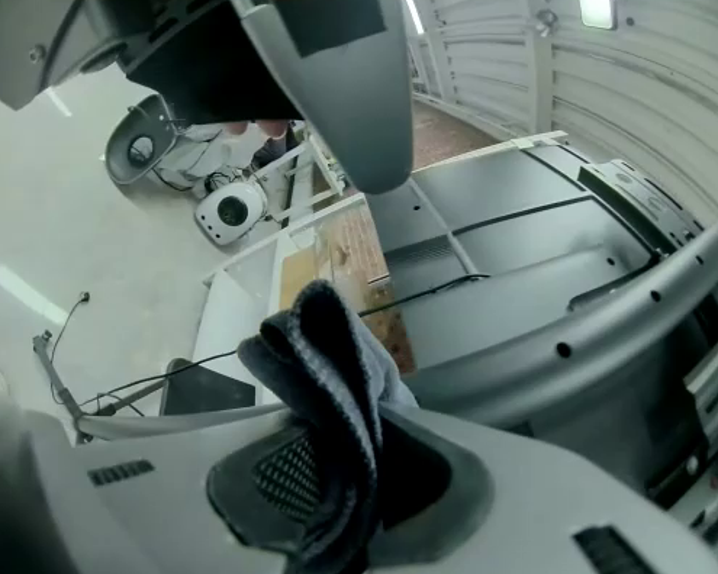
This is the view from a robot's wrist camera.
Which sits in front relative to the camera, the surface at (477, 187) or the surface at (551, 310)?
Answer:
The surface at (551, 310)
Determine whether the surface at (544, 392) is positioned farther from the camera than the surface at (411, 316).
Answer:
No
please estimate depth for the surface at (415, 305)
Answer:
24.5 centimetres
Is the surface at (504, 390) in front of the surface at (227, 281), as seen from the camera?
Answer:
Yes
